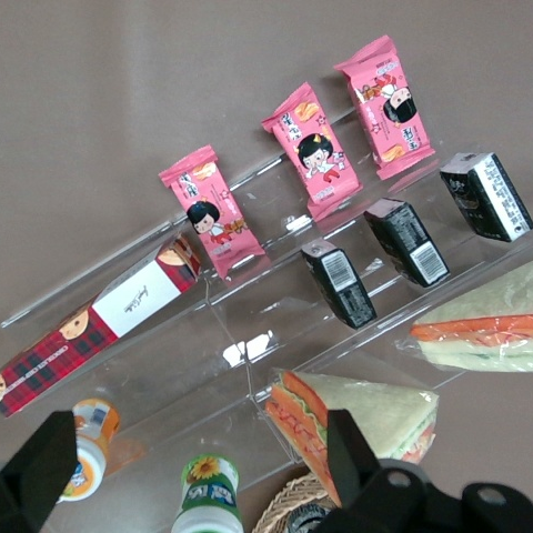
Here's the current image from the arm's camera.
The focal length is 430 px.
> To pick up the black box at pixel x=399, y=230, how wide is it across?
3.6cm.
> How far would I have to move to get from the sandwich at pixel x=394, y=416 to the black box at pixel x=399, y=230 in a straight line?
14.6cm.
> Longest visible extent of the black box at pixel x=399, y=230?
8.4cm.
